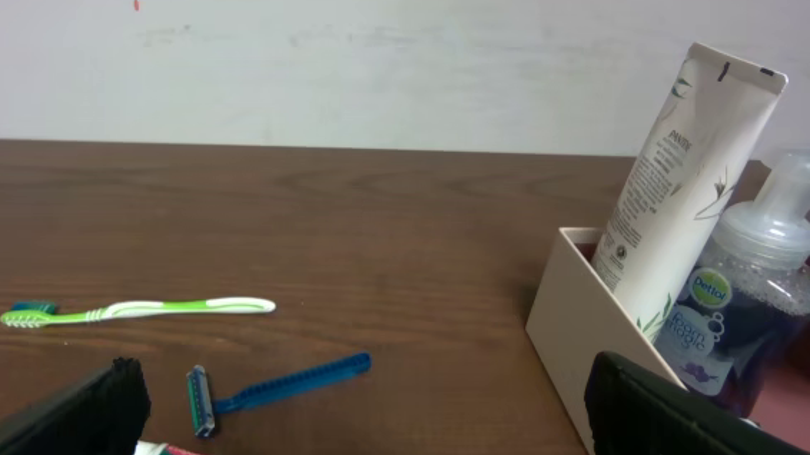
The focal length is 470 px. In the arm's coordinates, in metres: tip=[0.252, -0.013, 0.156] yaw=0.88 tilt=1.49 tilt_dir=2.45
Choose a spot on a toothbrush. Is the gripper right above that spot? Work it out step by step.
Toothbrush: at (32, 314)
Going straight down, the gripper lands: below the picture
Offset right in the picture ≈ -0.220 m
Offset up in the picture ≈ 0.181 m
Picture right, in the arm's axes = (cos(yaw), sin(yaw)) = (cos(0.88), sin(0.88)) = (0.637, 0.771)
Picture up, in the arm's axes = (-sin(yaw), cos(yaw)) = (-0.771, 0.637)
Move = offset right × picture right + offset up × picture up = -0.220 × (0.637, 0.771) + 0.181 × (-0.771, 0.637) = (-0.280, -0.054) m
New position = tip + move = (0.252, -0.013) + (-0.280, -0.054) = (-0.028, -0.067) m
Distance to move = √((-0.280)² + (-0.054)²) = 0.285 m
Lined up (within 0.02 m)? 0.285 ≥ 0.02, so no
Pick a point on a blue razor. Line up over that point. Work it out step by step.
Blue razor: at (276, 389)
Going straight down, the gripper lands: below the picture
Offset right in the picture ≈ -0.037 m
Offset up in the picture ≈ 0.129 m
Picture right, in the arm's axes = (cos(yaw), sin(yaw)) = (cos(0.88), sin(0.88)) = (0.637, 0.771)
Picture up, in the arm's axes = (-sin(yaw), cos(yaw)) = (-0.771, 0.637)
Move = offset right × picture right + offset up × picture up = -0.037 × (0.637, 0.771) + 0.129 × (-0.771, 0.637) = (-0.123, 0.054) m
New position = tip + move = (0.252, -0.013) + (-0.123, 0.054) = (0.129, 0.041) m
Distance to move = √((-0.123)² + 0.054²) = 0.134 m
Lined up to begin with (within 0.02 m)? 0.134 ≥ 0.02, so no
